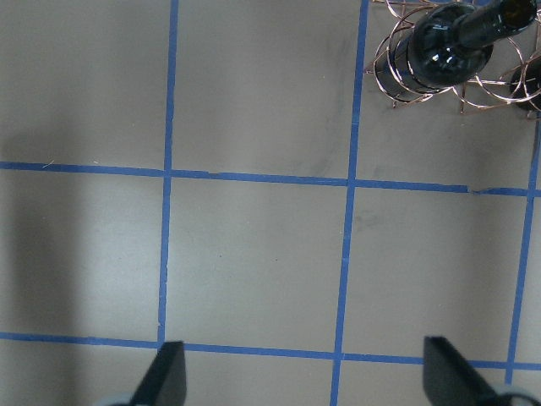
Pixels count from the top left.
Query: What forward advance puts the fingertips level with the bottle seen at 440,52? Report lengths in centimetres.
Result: 18.9
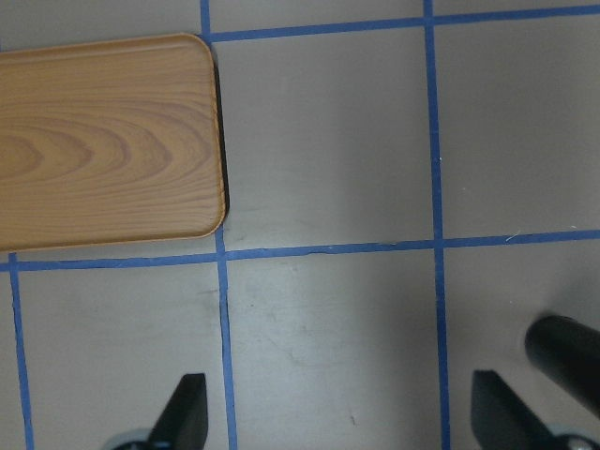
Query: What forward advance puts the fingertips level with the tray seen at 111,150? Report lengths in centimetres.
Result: 33.5
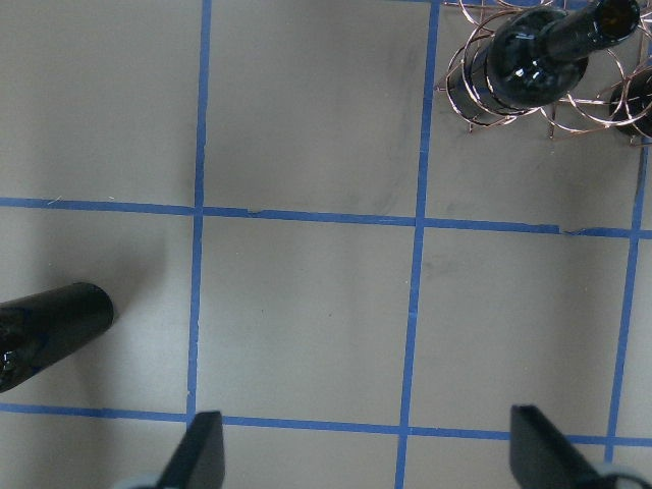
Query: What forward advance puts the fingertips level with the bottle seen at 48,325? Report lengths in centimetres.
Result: 25.0
